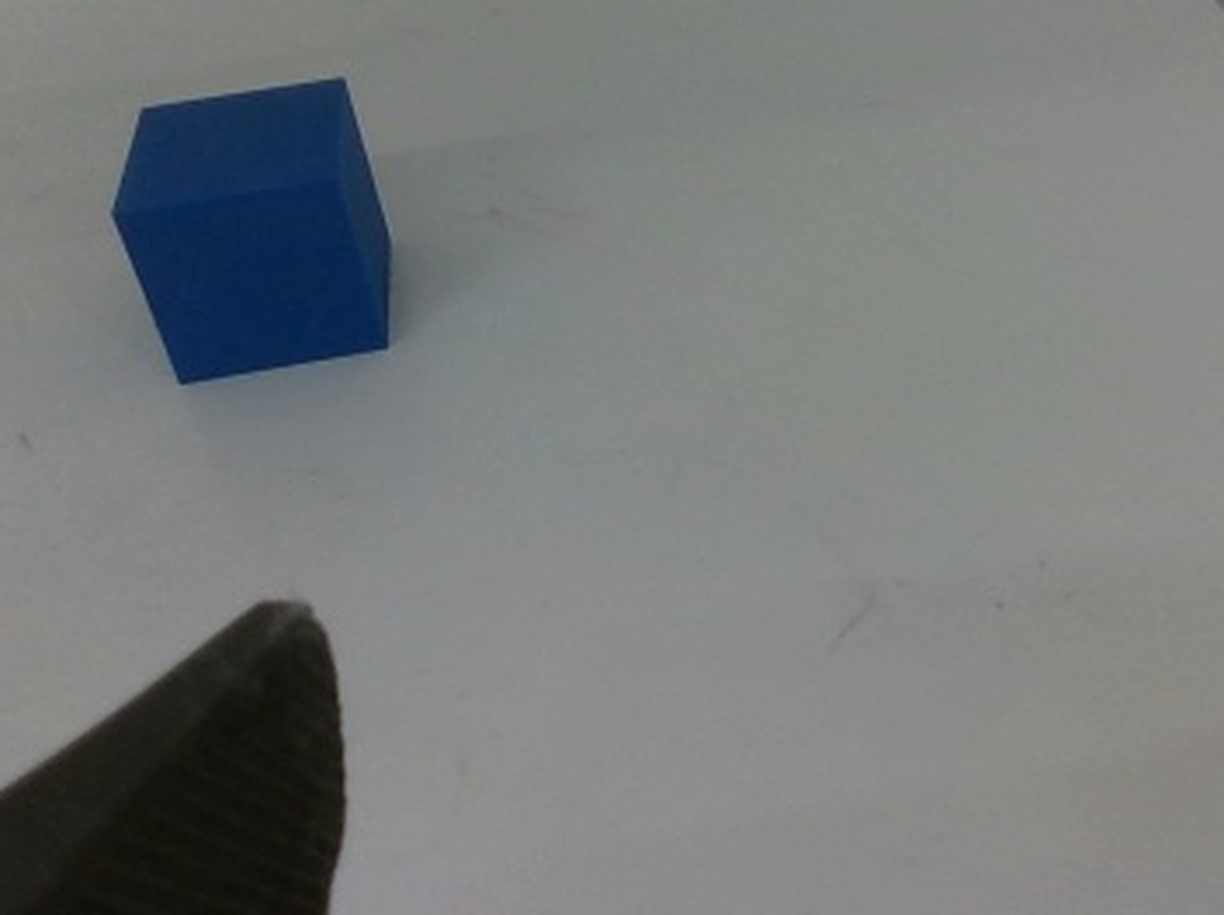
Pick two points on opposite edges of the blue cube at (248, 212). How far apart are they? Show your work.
True size ≈ 7.1 cm
Edge pixels: (228, 93), (275, 370)
Size in the image = √((275 − 228)² + (370 − 93)²) = 281 px
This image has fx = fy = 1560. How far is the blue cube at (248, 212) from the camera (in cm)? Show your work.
Distance from the camera = focal length × true size ÷ size in the image = 1560 × 7.1 ÷ 281 = 39.4 cm
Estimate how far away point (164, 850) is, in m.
0.09
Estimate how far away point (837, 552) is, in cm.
32.0
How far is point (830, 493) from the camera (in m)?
0.33
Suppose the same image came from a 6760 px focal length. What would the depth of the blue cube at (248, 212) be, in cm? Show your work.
Distance from the camera = focal length × true size ÷ size in the image = 6760 × 7.1 ÷ 281 = 170.8 cm
